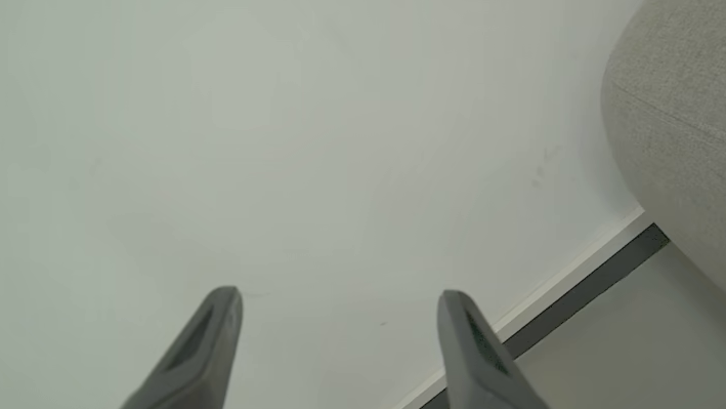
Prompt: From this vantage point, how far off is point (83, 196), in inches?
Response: 23 in

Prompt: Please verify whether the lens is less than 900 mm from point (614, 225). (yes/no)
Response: Yes

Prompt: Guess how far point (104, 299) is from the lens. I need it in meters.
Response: 0.64 m

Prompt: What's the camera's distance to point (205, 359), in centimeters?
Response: 8 cm

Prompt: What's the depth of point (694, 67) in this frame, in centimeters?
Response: 31 cm

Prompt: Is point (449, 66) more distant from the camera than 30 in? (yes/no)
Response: No

